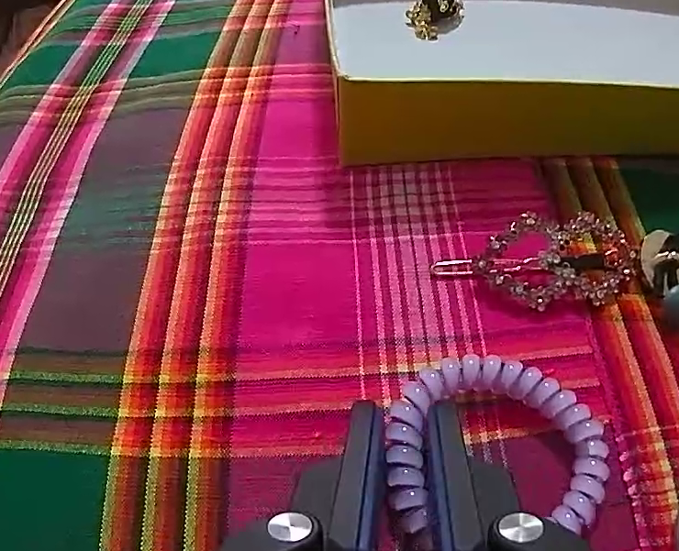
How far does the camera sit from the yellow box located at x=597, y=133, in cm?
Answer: around 17.6cm
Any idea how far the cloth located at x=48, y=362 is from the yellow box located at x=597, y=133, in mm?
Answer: around 189mm
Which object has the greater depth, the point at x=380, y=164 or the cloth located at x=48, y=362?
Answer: the point at x=380, y=164
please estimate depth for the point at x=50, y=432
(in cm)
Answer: around 13.0cm
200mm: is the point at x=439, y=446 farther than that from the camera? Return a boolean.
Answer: false
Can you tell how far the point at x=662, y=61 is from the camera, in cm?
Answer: around 22.9cm
